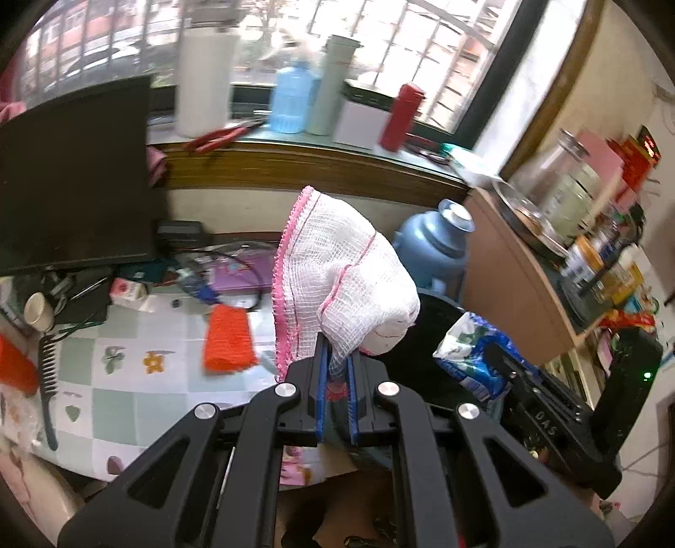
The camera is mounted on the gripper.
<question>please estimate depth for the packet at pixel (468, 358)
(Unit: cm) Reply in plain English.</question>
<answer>From the viewpoint of this photo, the packet at pixel (468, 358) is 19.9 centimeters away.</answer>
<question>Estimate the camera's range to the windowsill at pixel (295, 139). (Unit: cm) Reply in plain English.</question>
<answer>Measured from the camera, the windowsill at pixel (295, 139) is 42.0 centimeters away.</answer>
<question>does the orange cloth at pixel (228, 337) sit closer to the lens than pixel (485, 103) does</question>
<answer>yes</answer>
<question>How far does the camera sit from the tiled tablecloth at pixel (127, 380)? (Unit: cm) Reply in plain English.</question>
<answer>The tiled tablecloth at pixel (127, 380) has a depth from the camera of 31.6 centimeters.</answer>
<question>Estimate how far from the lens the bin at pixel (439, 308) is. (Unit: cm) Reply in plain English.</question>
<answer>The bin at pixel (439, 308) has a depth from the camera of 39.4 centimeters.</answer>
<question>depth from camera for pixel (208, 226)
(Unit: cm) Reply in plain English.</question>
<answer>Seen from the camera, pixel (208, 226) lies at a depth of 50.4 centimeters.</answer>
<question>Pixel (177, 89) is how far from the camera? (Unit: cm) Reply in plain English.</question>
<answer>The camera sees pixel (177, 89) at a depth of 28.3 centimeters.</answer>
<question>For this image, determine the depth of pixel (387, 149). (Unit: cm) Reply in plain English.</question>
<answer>The camera is separated from pixel (387, 149) by 50.8 centimeters.</answer>
